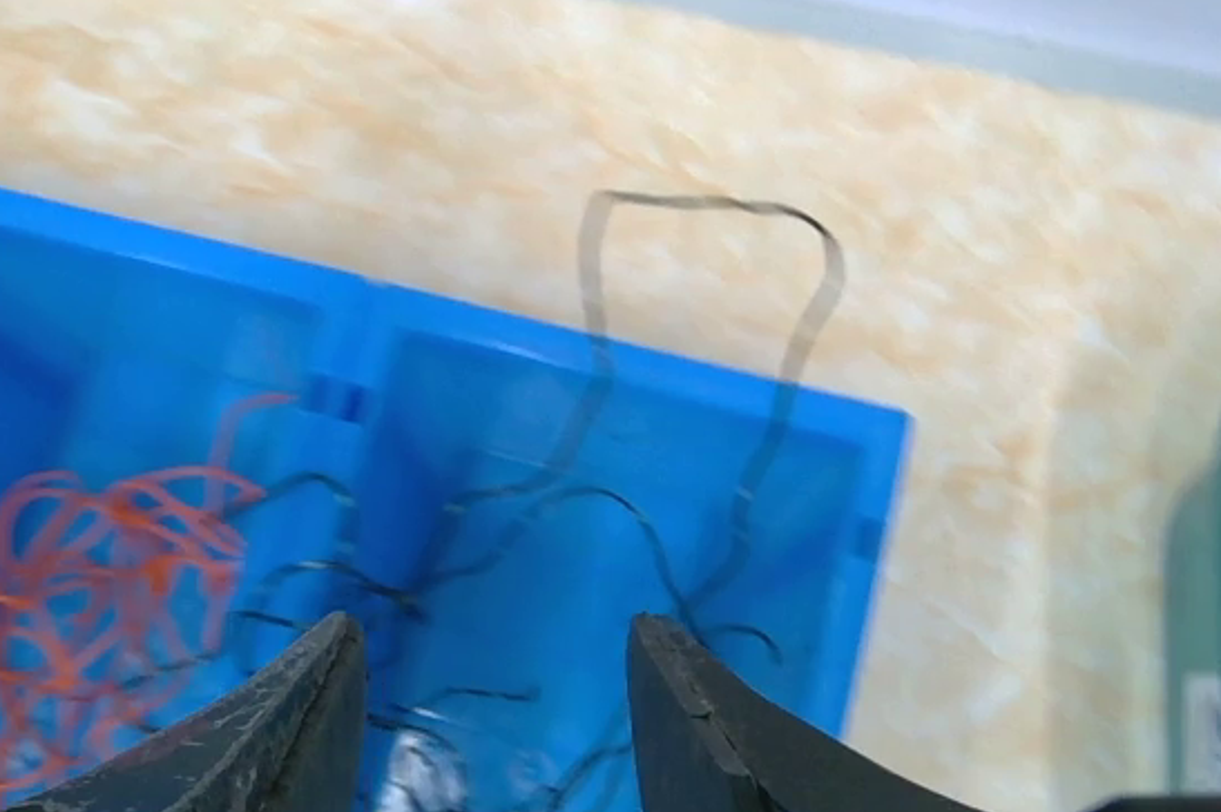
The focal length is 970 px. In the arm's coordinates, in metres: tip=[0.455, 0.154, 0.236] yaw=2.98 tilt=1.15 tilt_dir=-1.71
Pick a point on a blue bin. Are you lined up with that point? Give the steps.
Blue bin: pixel (27, 337)
Spot straight below the gripper: (537, 711)
Gap right in the image ≈ -0.180 m
Gap up in the image ≈ 0.127 m
Image right, in the arm's axes = (cos(yaw), sin(yaw)) = (cos(2.98), sin(2.98)) = (-0.987, 0.161)
Image up, in the arm's axes = (-sin(yaw), cos(yaw)) = (-0.161, -0.987)
Move = gap right * image right + gap up * image up = -0.180 * (-0.987, 0.161) + 0.127 * (-0.161, -0.987) = (0.157, -0.154) m
Target = tip + move = (0.455, 0.154) + (0.157, -0.154) = (0.612, 0.000) m
Distance to move = sqrt(0.157^2 + (-0.154)^2) = 0.220 m
Lined up (within 0.02 m)? 0.220 >= 0.02, so no
